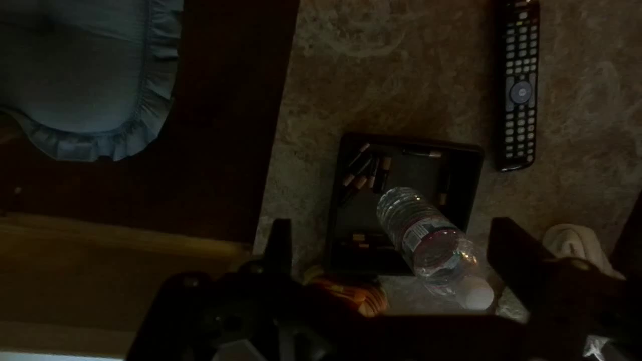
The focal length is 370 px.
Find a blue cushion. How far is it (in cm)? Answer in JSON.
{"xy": [90, 55], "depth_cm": 46.4}
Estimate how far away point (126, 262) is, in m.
0.84
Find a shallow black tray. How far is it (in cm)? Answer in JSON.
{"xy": [418, 171], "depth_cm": 46.3}
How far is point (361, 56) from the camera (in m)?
0.42
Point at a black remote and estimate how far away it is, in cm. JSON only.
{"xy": [518, 31], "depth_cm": 40.8}
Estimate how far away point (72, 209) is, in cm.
92.8
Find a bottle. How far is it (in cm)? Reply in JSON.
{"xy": [442, 256], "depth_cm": 32.5}
